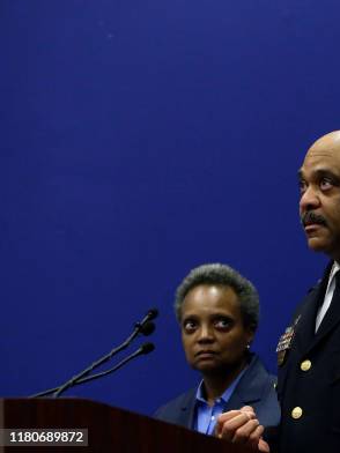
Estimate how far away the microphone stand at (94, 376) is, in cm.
596.1
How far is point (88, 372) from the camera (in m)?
5.793
